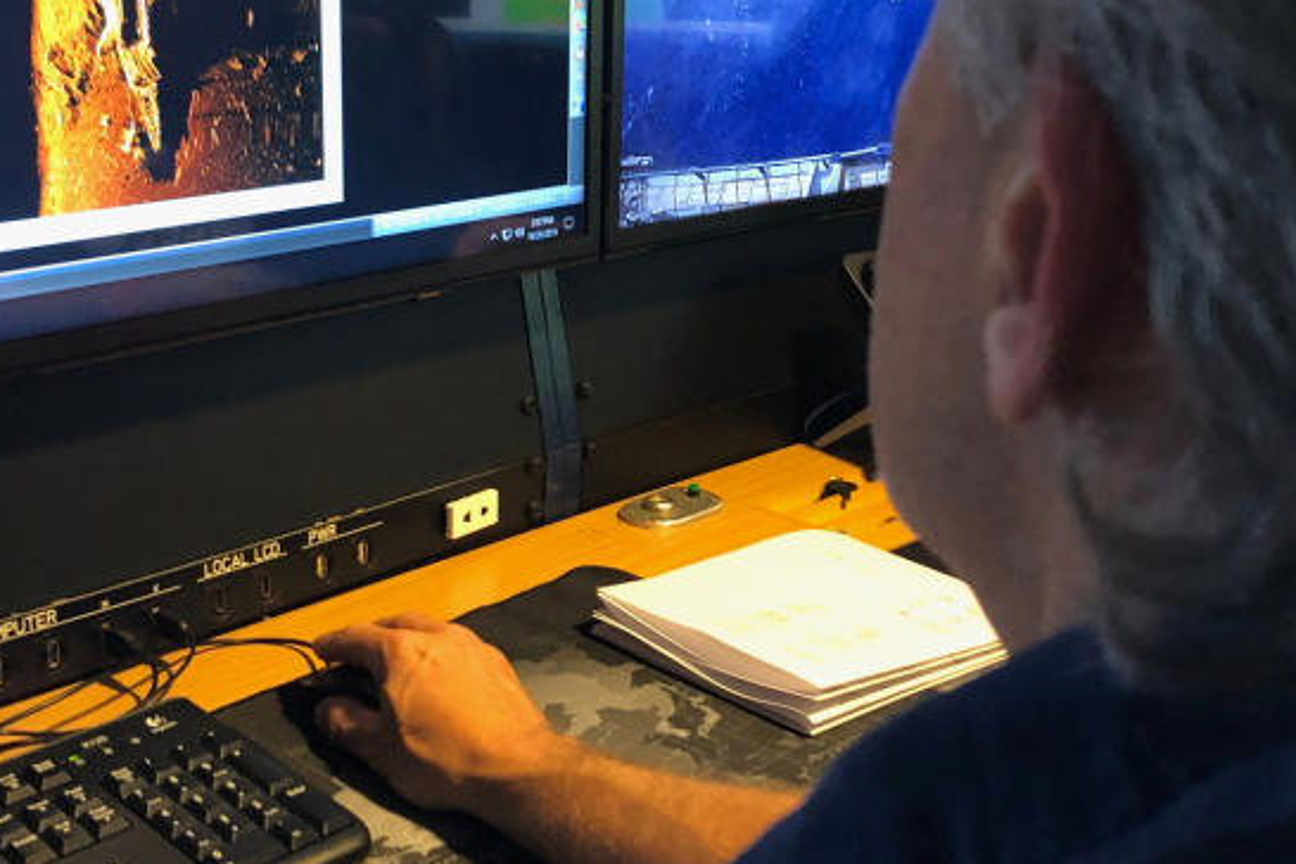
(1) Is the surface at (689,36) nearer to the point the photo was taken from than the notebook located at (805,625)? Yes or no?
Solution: no
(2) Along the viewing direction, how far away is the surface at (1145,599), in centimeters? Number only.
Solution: 62.8
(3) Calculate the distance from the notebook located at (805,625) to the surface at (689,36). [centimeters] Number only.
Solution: 35.9
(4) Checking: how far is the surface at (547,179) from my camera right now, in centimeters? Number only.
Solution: 121.2
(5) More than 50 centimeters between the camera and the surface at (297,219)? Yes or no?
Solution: yes
